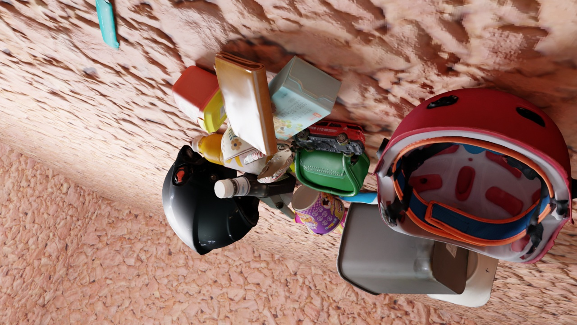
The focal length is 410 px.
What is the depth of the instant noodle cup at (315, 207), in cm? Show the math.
Edges: (291, 203), (344, 221)
True size ≈ 13.6 cm
Apparent size = √((344 − 291)² + (221 − 203)²) = 56 px
Distance from the camera = focal length × true size ÷ apparent size = 410 × 13.6 ÷ 56 = 99.6 cm
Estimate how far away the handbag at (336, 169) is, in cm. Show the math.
Edges: (294, 169), (367, 173)
True size ≈ 13.2 cm
Apparent size = √((367 − 294)² + (173 − 169)²) = 73 px
Distance from the camera = focal length × true size ÷ apparent size = 410 × 13.2 ÷ 73 = 74.1 cm
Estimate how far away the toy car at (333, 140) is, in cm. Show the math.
Edges: (293, 136), (365, 143)
True size ≈ 11.7 cm
Apparent size = √((365 − 293)² + (143 − 136)²) = 72 px
Distance from the camera = focal length × true size ÷ apparent size = 410 × 11.7 ÷ 72 = 66.6 cm
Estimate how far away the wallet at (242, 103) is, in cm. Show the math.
Edges: (237, 56), (261, 152)
True size ≈ 14.0 cm
Apparent size = √((261 − 237)² + (152 − 56)²) = 99 px
Distance from the camera = focal length × true size ÷ apparent size = 410 × 14.0 ÷ 99 = 58.0 cm
